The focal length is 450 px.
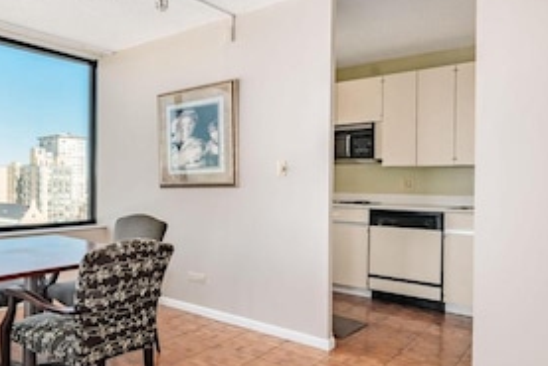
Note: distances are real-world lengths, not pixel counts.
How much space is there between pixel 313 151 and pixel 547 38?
138cm

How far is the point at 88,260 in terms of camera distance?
1725 mm

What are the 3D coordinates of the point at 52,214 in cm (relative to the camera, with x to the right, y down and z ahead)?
(-230, 33, 425)

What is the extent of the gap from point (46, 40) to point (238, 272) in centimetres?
287

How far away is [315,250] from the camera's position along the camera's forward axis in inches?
137

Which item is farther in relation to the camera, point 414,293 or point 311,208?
point 414,293

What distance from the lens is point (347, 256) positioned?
5.11 metres

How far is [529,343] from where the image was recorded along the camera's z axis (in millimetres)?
2818

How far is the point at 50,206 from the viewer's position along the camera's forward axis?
422 cm

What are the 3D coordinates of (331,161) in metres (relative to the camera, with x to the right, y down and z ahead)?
(0.34, -0.15, 3.46)

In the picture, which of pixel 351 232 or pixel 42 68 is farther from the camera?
pixel 351 232

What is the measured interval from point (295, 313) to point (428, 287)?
1650mm

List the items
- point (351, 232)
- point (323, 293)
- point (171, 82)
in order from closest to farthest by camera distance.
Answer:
1. point (323, 293)
2. point (171, 82)
3. point (351, 232)

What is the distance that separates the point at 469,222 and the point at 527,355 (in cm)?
181

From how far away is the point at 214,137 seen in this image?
3.87m

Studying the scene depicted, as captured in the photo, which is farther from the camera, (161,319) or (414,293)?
(414,293)

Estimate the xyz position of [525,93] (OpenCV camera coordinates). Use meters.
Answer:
(1.22, -0.46, 2.81)

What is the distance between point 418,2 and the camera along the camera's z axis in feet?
12.6

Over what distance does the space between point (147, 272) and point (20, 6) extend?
260cm

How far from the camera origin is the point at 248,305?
3.77m

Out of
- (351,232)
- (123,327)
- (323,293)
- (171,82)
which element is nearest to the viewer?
(123,327)

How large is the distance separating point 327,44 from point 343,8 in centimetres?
64

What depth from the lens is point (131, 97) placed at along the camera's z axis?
14.6 feet
